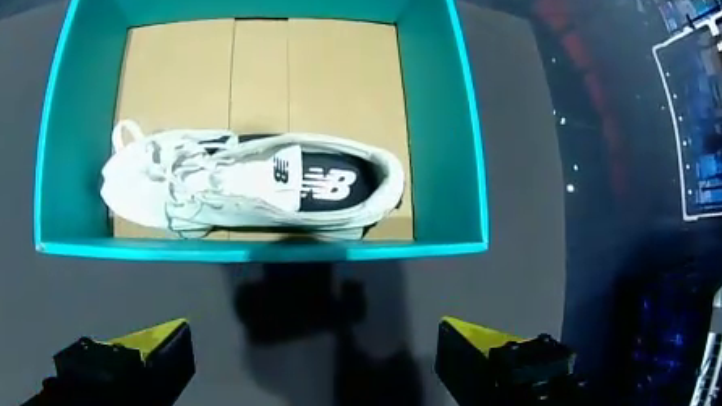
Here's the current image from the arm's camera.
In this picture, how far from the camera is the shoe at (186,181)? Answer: approx. 26.9 centimetres
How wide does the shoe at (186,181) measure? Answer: approx. 7.4 centimetres
